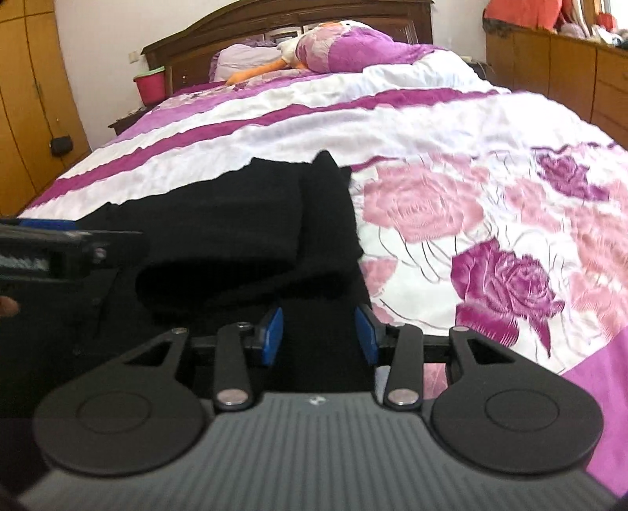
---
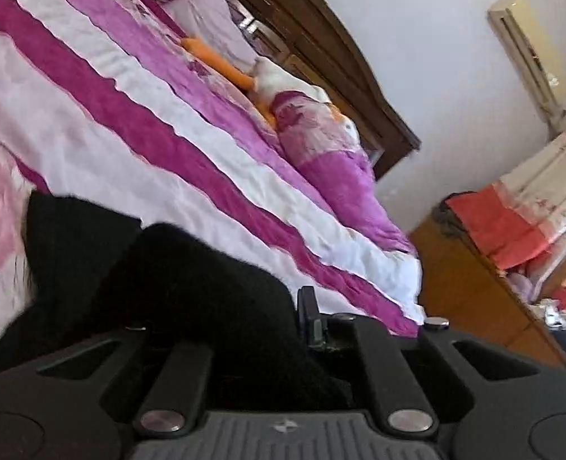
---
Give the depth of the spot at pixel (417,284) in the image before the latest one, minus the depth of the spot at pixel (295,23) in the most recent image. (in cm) -178.5
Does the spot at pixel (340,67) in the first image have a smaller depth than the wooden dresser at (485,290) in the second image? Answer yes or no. yes
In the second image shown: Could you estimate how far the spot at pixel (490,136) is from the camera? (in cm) 246.0
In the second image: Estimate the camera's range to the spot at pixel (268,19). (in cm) 193.1
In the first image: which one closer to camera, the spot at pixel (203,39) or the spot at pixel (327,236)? spot at pixel (327,236)
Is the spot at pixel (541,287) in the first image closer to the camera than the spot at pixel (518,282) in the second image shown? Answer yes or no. yes
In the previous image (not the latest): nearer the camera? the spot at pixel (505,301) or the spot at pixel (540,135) spot at pixel (505,301)
